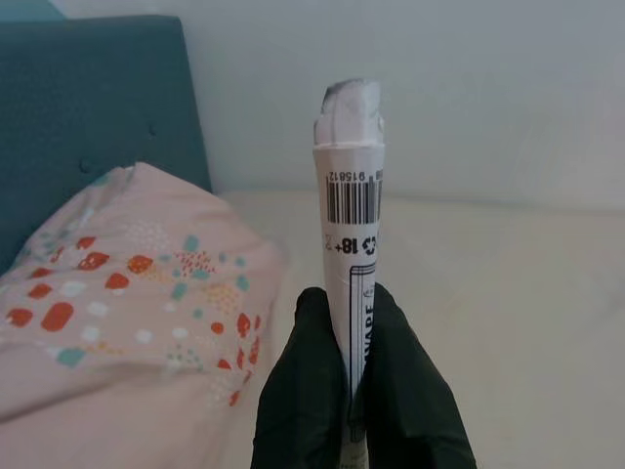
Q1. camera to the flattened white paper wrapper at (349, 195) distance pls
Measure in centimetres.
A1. approximately 7.0 centimetres

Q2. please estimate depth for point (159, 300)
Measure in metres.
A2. approximately 0.497 metres

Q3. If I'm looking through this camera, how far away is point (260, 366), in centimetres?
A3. approximately 61.2 centimetres

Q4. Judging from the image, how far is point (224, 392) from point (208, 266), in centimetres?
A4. approximately 17.7 centimetres

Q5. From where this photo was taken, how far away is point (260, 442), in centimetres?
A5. approximately 6.2 centimetres

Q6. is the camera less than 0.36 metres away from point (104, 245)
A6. nope

